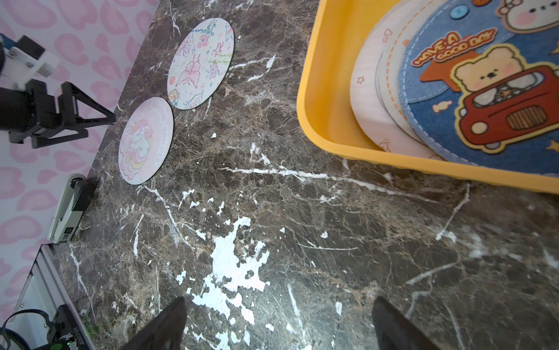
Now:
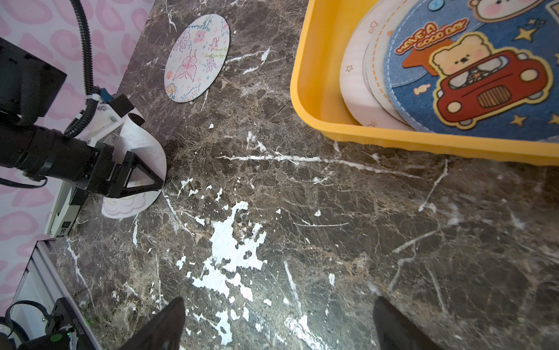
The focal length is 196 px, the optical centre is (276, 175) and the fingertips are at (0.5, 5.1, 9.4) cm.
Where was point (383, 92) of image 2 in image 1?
[398, 107]
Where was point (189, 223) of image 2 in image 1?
[190, 237]
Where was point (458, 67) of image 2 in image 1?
[484, 83]
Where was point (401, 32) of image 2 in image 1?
[419, 42]
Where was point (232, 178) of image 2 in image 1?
[234, 191]
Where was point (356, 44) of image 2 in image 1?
[369, 54]
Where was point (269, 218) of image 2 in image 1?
[272, 236]
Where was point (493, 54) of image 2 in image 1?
[525, 69]
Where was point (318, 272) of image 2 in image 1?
[324, 299]
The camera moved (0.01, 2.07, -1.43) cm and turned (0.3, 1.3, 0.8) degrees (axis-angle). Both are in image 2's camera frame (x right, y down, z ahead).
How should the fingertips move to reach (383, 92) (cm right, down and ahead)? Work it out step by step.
In image 1: (398, 107)
Lens distortion: small
Corrected for the turn = (398, 107) rotated by (-0.3, -1.3, -0.8) degrees = (391, 107)
Disparity in y = 107 − 92 = 15 px
Pixels from centre = 107 − 175 = -68 px
Depth = (focal length × move down − pixels from centre × move ahead) ÷ disparity = (196 × 2.07 − (-68) × (-1.43)) ÷ 15 = (405.72 − 97.24) ÷ 15 = 308.48 ÷ 15 = 20.6 cm
Right of the camera ≈ 11.3 cm
Down from the camera ≈ -8.1 cm
Offset = (right, down, depth) − fingertips = (11.3, -8.1, 20.6) − (0.5, 5.1, 9.4) = (10.8, -13.2, 11.2) cm
Would the fingertips close on that exact spot? no
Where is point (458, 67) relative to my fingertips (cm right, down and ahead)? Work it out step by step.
In image 1: (484, 83)
Lens distortion: small, but non-square pixels can throw off triangulation
Estimated depth ≈ 18.5 cm
Right of the camera ≈ 17.2 cm
Down from the camera ≈ -9.5 cm
Offset = (right, down, depth) − fingertips = (17.2, -9.5, 18.5) − (0.5, 5.1, 9.4) = (16.7, -14.6, 9.1) cm
Would the fingertips close on that exact spot? no
